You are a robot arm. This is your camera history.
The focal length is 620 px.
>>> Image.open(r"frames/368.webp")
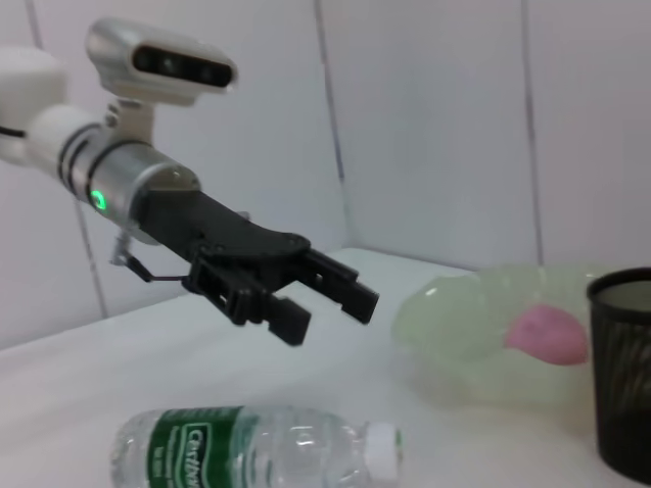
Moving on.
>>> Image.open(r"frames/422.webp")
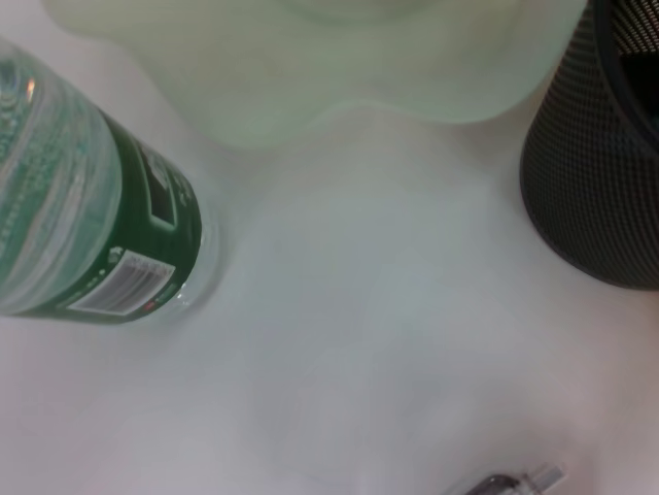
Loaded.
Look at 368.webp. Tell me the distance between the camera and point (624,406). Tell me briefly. Point (624,406) is at a depth of 34.1 centimetres.
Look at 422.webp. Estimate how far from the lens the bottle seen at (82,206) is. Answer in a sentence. The camera is separated from the bottle seen at (82,206) by 13.8 centimetres.
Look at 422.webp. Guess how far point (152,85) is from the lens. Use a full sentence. The distance between the camera and point (152,85) comes out to 24.4 centimetres.
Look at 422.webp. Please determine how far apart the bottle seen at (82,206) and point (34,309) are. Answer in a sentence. In the real scene, the bottle seen at (82,206) and point (34,309) are separated by 3.0 centimetres, point to point.
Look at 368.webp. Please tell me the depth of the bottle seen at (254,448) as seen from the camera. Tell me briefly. The bottle seen at (254,448) sits 35.1 centimetres from the camera.
